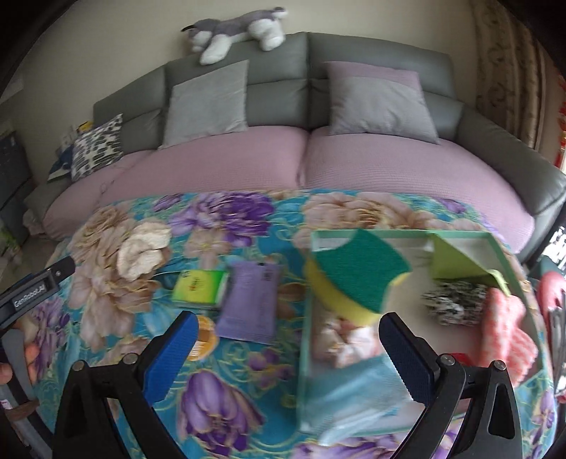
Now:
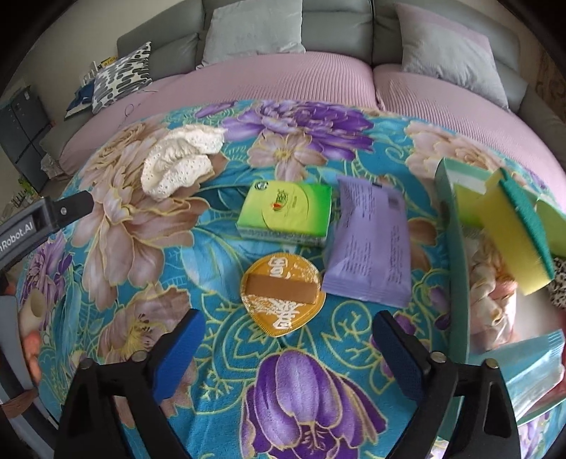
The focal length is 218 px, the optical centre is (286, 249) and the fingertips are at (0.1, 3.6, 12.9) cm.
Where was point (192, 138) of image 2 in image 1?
[148, 238]
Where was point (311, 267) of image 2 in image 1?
[210, 322]
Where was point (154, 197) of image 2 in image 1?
[126, 279]
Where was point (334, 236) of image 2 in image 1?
[225, 303]
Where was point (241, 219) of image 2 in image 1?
[174, 296]
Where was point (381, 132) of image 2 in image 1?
[279, 215]
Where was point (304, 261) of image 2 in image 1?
[206, 319]
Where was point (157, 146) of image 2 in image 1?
[126, 241]
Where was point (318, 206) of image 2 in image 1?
[213, 286]
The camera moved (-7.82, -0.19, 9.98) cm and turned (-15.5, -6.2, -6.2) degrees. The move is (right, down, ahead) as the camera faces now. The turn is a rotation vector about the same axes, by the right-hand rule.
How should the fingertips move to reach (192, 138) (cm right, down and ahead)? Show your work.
Match in image 1: (148, 238)
Lens distortion: too large to triangulate
Depth by eye ~ 18.4 cm
Right of the camera ~ -9.5 cm
Down from the camera ~ -11.2 cm
Offset = (right, down, depth) - fingertips = (-9.5, -11.2, 18.4) - (0.1, 3.6, 12.9) = (-9.6, -14.8, 5.5) cm
Is that point where the fingertips would close? no
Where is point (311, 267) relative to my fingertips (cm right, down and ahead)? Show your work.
Match in image 1: (210, 322)
Lens distortion: too large to triangulate
Depth by eye ~ 13.4 cm
Right of the camera = (x - centre x) * depth / focal length = (311 - 286) * 13.4 / 218 = 1.5 cm
Down from the camera = (y - centre y) * depth / focal length = (267 - 249) * 13.4 / 218 = 1.1 cm
Offset = (right, down, depth) - fingertips = (1.5, 1.1, 13.4) - (0.1, 3.6, 12.9) = (1.4, -2.5, 0.5) cm
Is that point where the fingertips would close? no
